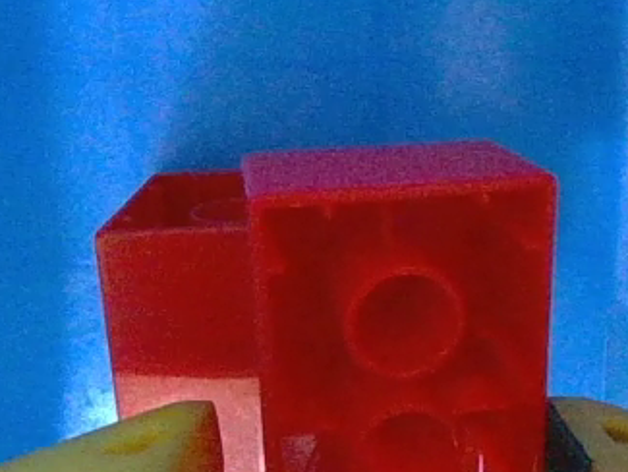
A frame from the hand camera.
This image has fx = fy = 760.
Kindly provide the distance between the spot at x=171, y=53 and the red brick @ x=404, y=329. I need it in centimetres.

Looks like 6.5 centimetres.

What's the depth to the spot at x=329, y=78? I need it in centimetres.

It's roughly 12.2 centimetres from the lens.

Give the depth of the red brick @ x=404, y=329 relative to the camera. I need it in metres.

The camera is 0.081 metres from the red brick @ x=404, y=329.

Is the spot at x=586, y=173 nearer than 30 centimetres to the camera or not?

Yes

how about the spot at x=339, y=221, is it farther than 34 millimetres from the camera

Yes

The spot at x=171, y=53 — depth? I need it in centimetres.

The camera is 12.2 centimetres from the spot at x=171, y=53.

